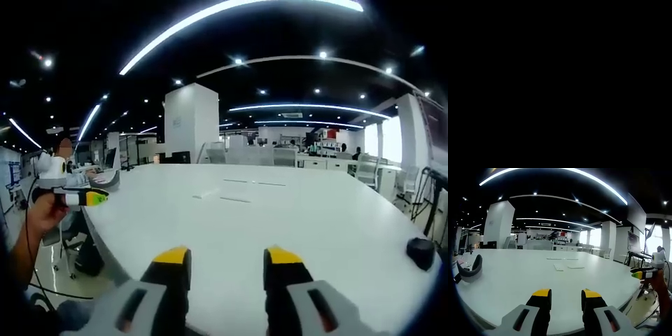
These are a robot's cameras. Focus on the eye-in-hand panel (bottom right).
From the camera's viewpoint, the closer of the white table at pixel (518, 276) and the surface at (543, 266) is the white table at pixel (518, 276).
The direct distance between the surface at (543, 266) and the white table at pixel (518, 276) works out to 0.19 m.
The real-world distance between the surface at (585, 242) and the surface at (574, 259) is approximately 5.52 m.
Looking at the surface at (585, 242) and the surface at (601, 263), what sits nearer the lens is the surface at (601, 263).
Out of the surface at (538, 229) and the surface at (616, 202), closest to the camera is the surface at (616, 202).
The camera depth at the surface at (523, 234) is 2.19 m.
